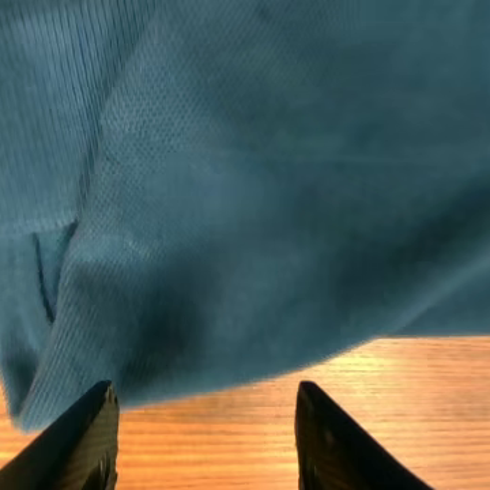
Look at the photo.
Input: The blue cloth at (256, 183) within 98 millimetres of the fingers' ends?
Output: Yes.
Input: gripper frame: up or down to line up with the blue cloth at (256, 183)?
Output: Up.
